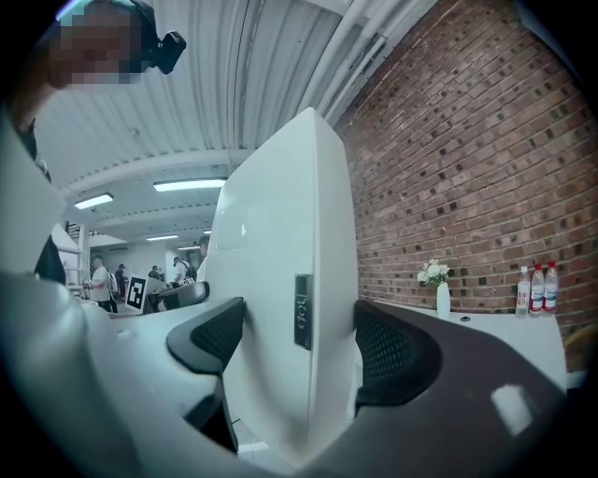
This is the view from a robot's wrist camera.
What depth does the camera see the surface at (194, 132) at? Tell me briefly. I'd say 133.8cm.
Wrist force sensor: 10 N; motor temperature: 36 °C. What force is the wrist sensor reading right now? The wrist force sensor is reading 10 N.
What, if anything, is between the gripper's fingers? A white, slab-like object
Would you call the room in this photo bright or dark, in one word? Bright
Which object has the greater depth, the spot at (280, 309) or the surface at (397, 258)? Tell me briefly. The surface at (397, 258) is farther.
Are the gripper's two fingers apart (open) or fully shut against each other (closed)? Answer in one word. Open
